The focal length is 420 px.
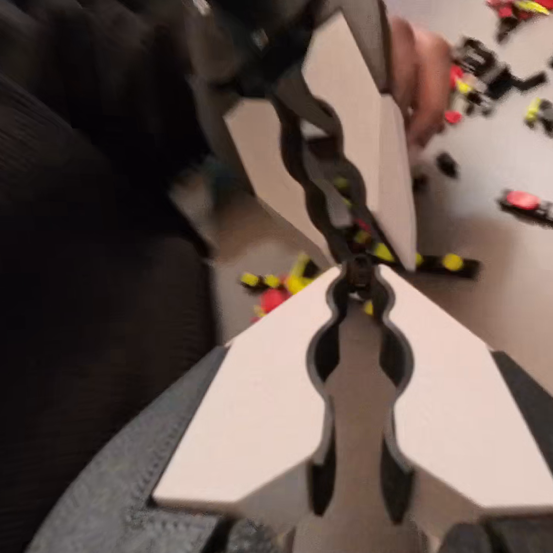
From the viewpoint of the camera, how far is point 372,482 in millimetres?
175

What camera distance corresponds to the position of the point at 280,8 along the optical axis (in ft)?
0.60

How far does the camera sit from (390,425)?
0.07 m

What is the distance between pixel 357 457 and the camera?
0.19 metres

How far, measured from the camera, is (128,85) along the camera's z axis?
0.38 metres

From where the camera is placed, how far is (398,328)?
0.315 feet

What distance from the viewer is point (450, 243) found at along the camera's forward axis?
211mm
